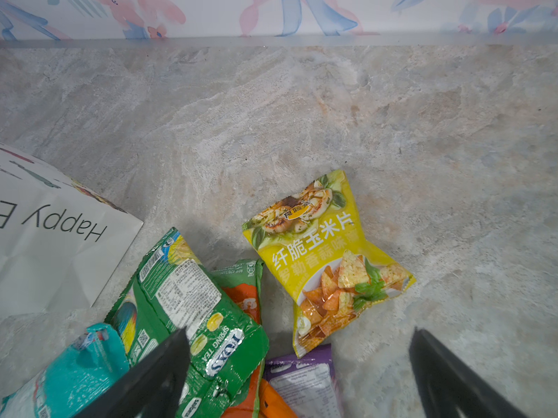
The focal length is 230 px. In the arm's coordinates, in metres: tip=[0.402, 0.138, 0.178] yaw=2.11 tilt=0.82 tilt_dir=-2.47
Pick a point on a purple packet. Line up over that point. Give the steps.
Purple packet: at (303, 380)
Where the gripper would land: (317, 318)
Error right in the picture ≈ -0.015 m
Error up in the picture ≈ -0.050 m
Picture right, in the arm's axes = (cos(yaw), sin(yaw)) = (cos(2.11), sin(2.11)) = (-0.513, 0.858)
Picture up, in the arm's axes = (-sin(yaw), cos(yaw)) = (-0.858, -0.513)
Move = error right × picture right + error up × picture up = -0.015 × (-0.513, 0.858) + (-0.050) × (-0.858, -0.513) = (0.051, 0.013) m
Target = tip + move = (0.402, 0.138) + (0.051, 0.013) = (0.453, 0.151) m
Length of the move = √(0.051² + 0.013²) = 0.053 m
Already lined up (within 0.02 m)? 0.053 ≥ 0.02, so no
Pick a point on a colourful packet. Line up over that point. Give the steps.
Colourful packet: at (333, 272)
Where the gripper would land: (317, 318)
Error right in the picture ≈ 0.017 m
Error up in the picture ≈ 0.036 m
Picture right, in the arm's axes = (cos(yaw), sin(yaw)) = (cos(2.11), sin(2.11)) = (-0.513, 0.858)
Picture up, in the arm's axes = (-sin(yaw), cos(yaw)) = (-0.858, -0.513)
Move = error right × picture right + error up × picture up = 0.017 × (-0.513, 0.858) + 0.036 × (-0.858, -0.513) = (-0.040, -0.004) m
Target = tip + move = (0.402, 0.138) + (-0.040, -0.004) = (0.362, 0.134) m
Length of the move = √((-0.040)² + (-0.004)²) = 0.040 m
Already lined up (within 0.02 m)? 0.040 ≥ 0.02, so no
